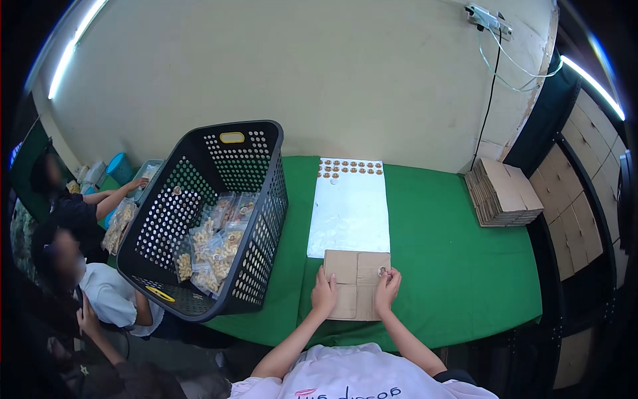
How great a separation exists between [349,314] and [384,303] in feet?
0.344

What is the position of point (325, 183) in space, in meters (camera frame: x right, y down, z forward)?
(0.015, -0.083, 0.873)

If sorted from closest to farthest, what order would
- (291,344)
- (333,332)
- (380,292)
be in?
1. (291,344)
2. (380,292)
3. (333,332)

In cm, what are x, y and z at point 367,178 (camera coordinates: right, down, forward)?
(20.1, -10.5, 88.7)

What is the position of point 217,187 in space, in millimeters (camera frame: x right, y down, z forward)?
(-456, -64, 804)

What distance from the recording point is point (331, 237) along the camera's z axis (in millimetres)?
736

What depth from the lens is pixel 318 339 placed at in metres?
0.513

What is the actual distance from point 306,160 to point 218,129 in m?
0.439

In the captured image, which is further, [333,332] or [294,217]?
[294,217]

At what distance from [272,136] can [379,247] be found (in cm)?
52.2

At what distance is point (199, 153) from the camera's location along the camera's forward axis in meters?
0.664

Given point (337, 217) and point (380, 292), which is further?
point (337, 217)

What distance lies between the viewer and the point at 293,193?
830 millimetres

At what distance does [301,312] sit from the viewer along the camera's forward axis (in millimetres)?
573

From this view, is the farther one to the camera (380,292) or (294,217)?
(294,217)

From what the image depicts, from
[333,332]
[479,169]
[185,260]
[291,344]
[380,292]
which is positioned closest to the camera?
[291,344]

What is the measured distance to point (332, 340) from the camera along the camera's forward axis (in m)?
0.520

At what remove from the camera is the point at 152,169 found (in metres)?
0.997

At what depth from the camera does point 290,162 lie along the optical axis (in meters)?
0.938

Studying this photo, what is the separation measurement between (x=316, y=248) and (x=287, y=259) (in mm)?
112

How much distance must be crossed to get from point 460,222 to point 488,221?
159 mm

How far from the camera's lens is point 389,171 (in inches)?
35.91

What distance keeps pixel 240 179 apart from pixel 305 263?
41.9 centimetres
